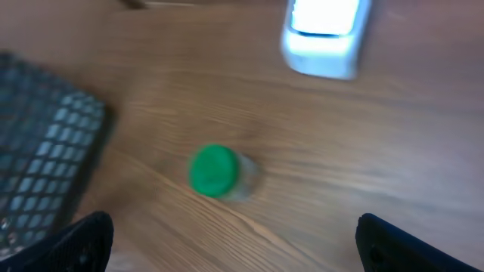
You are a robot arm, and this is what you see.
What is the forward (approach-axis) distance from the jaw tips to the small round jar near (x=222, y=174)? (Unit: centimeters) About 17.5 centimeters
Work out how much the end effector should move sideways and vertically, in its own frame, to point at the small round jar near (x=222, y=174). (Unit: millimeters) Left 21 millimeters and down 93 millimeters
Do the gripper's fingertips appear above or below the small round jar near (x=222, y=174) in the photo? Below
